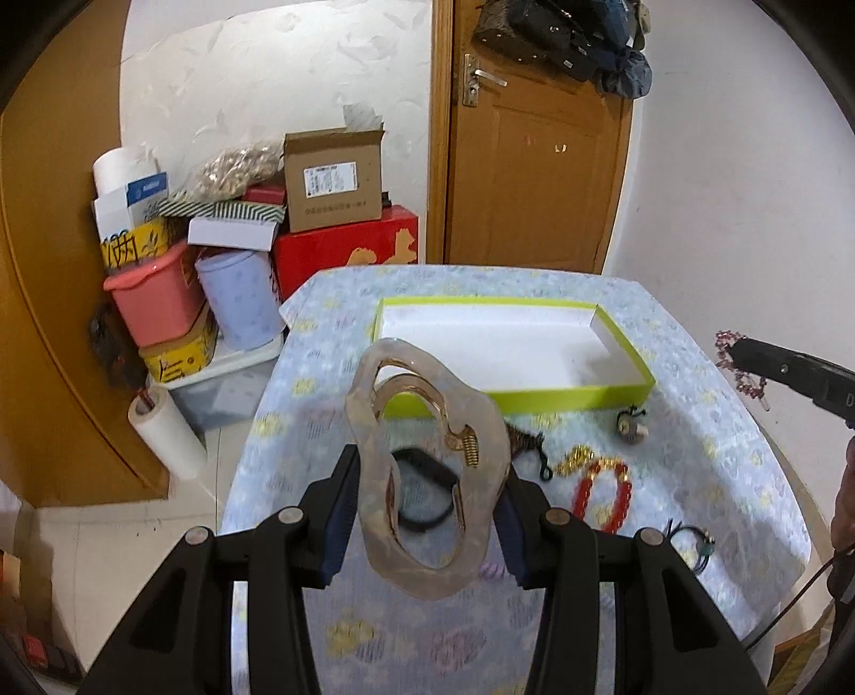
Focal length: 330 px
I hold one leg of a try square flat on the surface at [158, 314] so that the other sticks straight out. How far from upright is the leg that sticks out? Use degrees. 85
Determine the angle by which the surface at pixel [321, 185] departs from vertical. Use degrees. 0
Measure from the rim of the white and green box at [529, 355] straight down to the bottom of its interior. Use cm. 3
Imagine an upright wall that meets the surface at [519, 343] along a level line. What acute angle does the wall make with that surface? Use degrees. 88
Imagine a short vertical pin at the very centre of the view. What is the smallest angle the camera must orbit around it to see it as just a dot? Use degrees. 52
